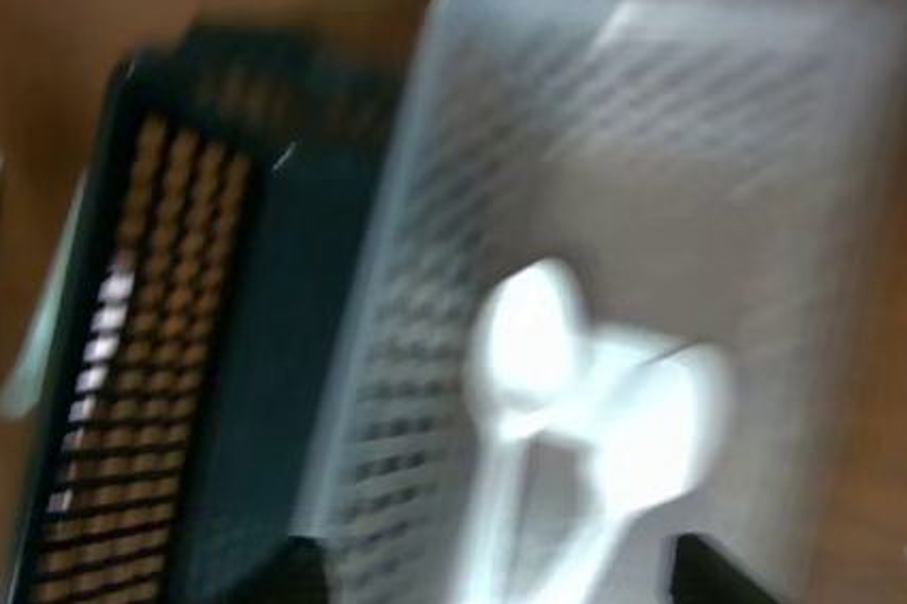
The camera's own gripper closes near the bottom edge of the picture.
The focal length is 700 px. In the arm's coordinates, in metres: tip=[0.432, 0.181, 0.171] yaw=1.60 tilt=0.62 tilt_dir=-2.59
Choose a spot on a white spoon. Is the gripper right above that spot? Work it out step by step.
White spoon: at (666, 423)
Going straight down, the gripper lands at: (643, 477)
Offset right in the image ≈ 0.009 m
Offset up in the image ≈ 0.020 m
Image right, in the arm's axes = (cos(yaw), sin(yaw)) = (cos(1.60), sin(1.60)) = (-0.029, 1.000)
Image up, in the arm's axes = (-sin(yaw), cos(yaw)) = (-1.000, -0.029)
Move = offset right × image right + offset up × image up = 0.009 × (-0.029, 1.000) + 0.020 × (-1.000, -0.029) = (-0.020, 0.008) m
Goal = tip + move = (0.432, 0.181) + (-0.020, 0.008) = (0.412, 0.189) m
Distance to move = √((-0.020)² + 0.008²) = 0.022 m
Lined up (within 0.02 m)? 0.022 ≥ 0.02, so no
